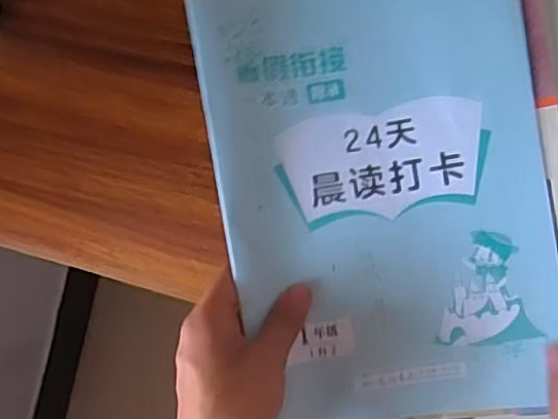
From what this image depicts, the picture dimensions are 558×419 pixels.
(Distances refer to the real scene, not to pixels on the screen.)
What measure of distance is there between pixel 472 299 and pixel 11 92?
12.65 inches

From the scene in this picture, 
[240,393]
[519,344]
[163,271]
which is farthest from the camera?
[163,271]

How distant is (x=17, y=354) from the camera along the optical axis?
1.08 metres

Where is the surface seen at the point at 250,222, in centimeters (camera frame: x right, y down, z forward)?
(-1.6, 0.8, 36.7)

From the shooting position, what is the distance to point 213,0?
1.212 ft

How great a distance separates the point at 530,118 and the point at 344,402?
0.20m

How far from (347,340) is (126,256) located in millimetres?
155

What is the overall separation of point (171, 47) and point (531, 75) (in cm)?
21.8

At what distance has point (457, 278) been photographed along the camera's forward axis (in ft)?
1.19

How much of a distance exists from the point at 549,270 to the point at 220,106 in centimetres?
20.6

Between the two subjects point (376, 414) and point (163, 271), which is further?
point (163, 271)

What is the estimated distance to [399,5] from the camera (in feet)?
1.21

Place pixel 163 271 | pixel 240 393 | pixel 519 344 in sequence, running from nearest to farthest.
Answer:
pixel 240 393 < pixel 519 344 < pixel 163 271

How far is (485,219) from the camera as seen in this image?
361mm

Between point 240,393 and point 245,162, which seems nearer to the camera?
point 240,393

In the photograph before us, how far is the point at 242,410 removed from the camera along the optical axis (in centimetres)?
30.5

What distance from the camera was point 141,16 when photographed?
419 mm

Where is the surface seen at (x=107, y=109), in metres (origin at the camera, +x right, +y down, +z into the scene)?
(-0.109, -0.063, 0.426)

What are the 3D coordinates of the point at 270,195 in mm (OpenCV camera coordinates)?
(-4, -8, 371)

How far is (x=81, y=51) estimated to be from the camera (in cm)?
42.6

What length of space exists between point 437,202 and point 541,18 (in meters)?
0.12

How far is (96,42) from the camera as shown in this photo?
0.42 meters

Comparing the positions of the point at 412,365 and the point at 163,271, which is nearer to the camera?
the point at 412,365
